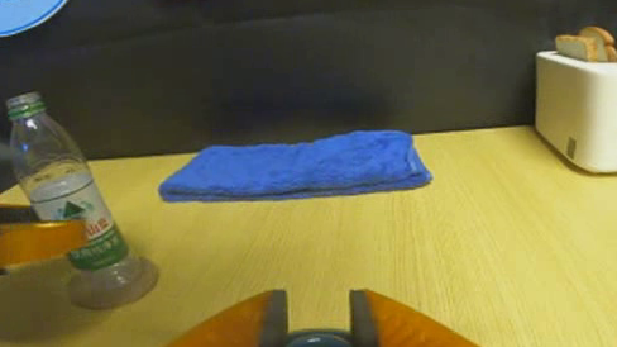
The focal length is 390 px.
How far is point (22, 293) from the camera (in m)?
0.298
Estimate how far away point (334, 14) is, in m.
0.463
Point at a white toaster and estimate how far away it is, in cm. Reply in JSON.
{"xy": [602, 99], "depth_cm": 33.1}
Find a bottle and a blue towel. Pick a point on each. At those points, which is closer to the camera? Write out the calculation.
Bottle: at (114, 276), depth ≈ 29.6 cm
Blue towel: at (355, 162), depth ≈ 48.5 cm
Comparison: 29.6 < 48.5
Closer to the camera: bottle
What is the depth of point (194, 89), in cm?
54.3
